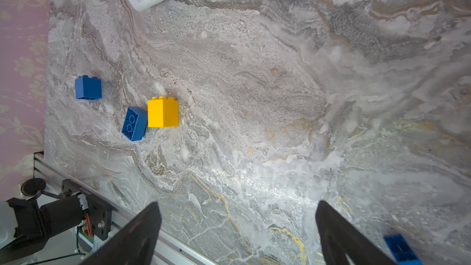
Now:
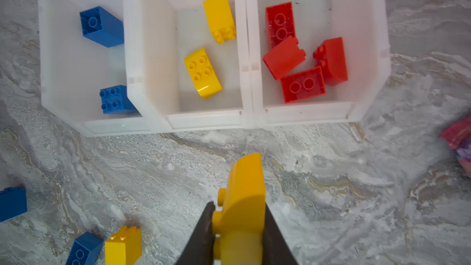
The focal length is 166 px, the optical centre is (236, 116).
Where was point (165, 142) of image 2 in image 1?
[199, 11]
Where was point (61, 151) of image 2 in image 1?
[121, 43]
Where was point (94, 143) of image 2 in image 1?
[143, 29]
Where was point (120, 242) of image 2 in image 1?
[159, 99]
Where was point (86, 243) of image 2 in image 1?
[136, 110]
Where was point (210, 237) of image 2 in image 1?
on the gripper
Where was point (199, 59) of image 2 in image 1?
out of view
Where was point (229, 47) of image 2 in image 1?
out of view
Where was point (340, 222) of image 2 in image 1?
[423, 57]
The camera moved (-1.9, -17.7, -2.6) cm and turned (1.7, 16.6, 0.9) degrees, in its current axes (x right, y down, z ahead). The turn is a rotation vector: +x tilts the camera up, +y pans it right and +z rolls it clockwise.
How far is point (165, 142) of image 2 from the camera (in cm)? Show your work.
Same point in image 1: (199, 11)
Lens distortion: small, but non-square pixels can throw off triangulation
Depth by eye: about 25.4 cm
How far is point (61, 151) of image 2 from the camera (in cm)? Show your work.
Same point in image 1: (121, 43)
Lens distortion: small, but non-square pixels can throw off triangulation
Depth by eye: about 27.9 cm
